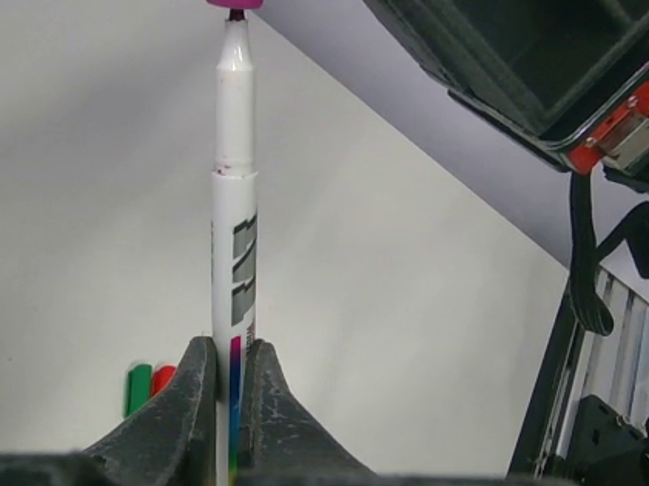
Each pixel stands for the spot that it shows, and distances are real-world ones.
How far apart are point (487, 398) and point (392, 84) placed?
361mm

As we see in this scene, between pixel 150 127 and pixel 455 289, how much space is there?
0.304 m

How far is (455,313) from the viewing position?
21.30 inches

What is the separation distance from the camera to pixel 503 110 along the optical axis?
0.131 m

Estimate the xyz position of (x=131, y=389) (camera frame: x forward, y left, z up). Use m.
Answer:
(0.352, 0.117, -0.089)

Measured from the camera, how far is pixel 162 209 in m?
0.451

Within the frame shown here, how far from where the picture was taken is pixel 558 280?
25.63 inches

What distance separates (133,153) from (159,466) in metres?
0.426

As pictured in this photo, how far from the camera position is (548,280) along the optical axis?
64.2 cm

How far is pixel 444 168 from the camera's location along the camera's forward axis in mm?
669

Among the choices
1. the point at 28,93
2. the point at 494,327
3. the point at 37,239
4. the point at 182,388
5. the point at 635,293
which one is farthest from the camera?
the point at 635,293

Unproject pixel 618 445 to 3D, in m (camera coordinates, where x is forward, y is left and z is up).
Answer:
(0.531, -0.252, -0.174)

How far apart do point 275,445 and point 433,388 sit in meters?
0.412

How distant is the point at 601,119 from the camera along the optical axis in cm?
12.3

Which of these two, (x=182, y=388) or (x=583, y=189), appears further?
(x=583, y=189)

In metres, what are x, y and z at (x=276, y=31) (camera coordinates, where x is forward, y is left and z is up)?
(0.711, 0.056, 0.243)

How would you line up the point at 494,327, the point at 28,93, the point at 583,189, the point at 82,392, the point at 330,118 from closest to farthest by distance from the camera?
the point at 583,189 → the point at 82,392 → the point at 28,93 → the point at 494,327 → the point at 330,118

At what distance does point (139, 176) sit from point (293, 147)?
0.161 meters

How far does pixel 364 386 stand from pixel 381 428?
0.032 meters

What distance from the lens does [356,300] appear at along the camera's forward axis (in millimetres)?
493

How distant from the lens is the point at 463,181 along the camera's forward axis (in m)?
0.713

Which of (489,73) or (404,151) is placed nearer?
(489,73)

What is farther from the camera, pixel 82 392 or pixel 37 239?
pixel 37 239
